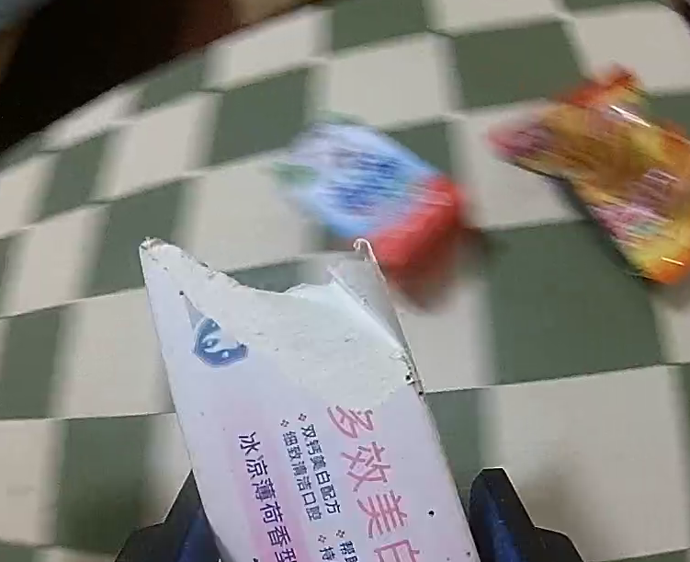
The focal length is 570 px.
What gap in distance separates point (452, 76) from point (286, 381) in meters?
0.259

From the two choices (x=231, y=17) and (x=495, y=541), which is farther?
(x=231, y=17)

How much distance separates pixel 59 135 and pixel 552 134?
38.4 cm

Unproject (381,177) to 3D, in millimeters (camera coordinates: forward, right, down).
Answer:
(248, 16, -46)

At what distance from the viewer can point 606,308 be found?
0.223 metres

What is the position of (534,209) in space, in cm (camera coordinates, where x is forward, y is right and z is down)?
(25.5, 8.8, -3.5)

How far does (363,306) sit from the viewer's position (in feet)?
0.353

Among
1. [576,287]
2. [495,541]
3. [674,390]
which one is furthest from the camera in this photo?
[576,287]

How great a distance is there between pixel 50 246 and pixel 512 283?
12.02 inches

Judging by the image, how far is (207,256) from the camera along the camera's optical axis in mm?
306

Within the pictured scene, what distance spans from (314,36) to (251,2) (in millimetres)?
560

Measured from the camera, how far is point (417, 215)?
23.4 cm

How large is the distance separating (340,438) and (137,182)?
309 mm

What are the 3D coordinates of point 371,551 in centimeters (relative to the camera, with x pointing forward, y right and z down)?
(8.6, 0.4, 4.5)

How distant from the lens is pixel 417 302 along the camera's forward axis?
0.253 meters

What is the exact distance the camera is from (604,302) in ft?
0.738

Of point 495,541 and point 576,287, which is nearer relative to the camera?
point 495,541

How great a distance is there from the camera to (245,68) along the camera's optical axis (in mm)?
373

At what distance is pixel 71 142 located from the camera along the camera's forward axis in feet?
1.351

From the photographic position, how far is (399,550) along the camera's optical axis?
0.282 ft

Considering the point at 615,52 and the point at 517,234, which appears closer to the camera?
the point at 517,234

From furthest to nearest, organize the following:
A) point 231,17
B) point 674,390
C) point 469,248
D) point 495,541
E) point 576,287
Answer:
point 231,17 → point 469,248 → point 576,287 → point 674,390 → point 495,541

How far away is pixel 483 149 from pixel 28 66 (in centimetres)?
160.0
